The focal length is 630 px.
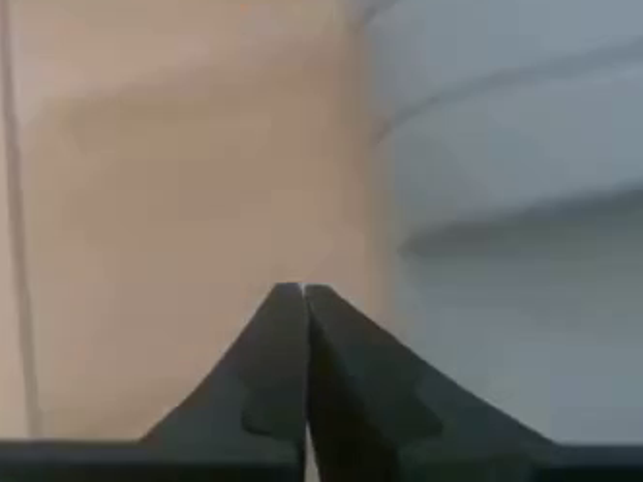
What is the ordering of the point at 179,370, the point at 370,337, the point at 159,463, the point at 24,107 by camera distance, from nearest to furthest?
the point at 159,463 < the point at 370,337 < the point at 179,370 < the point at 24,107

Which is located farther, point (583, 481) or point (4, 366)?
point (4, 366)

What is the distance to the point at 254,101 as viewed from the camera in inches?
7.42

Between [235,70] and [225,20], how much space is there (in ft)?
0.065

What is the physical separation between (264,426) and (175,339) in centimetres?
11.4

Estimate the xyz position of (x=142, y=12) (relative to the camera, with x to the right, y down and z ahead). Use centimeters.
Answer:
(-6.1, -7.8, 20.5)

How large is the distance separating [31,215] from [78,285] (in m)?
0.030

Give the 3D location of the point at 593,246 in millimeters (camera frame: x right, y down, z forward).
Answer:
(53, 1, 132)

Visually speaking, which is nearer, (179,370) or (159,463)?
(159,463)

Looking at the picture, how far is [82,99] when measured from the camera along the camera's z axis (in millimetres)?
198

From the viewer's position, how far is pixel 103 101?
0.645 feet

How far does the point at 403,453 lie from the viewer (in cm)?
6.0

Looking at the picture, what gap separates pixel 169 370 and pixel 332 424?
0.325ft

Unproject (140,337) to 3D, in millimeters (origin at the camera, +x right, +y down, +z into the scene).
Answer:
(-52, 28, 173)

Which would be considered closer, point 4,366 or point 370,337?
point 370,337

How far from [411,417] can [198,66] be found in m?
0.156

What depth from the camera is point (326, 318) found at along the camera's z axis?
9.4cm

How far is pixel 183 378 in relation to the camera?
16.9cm

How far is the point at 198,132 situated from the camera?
188 mm

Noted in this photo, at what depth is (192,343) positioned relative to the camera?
17.0 cm

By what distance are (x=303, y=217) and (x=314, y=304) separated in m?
0.075

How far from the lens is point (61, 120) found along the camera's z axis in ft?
0.645

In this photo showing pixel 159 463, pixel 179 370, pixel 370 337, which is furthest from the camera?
pixel 179 370
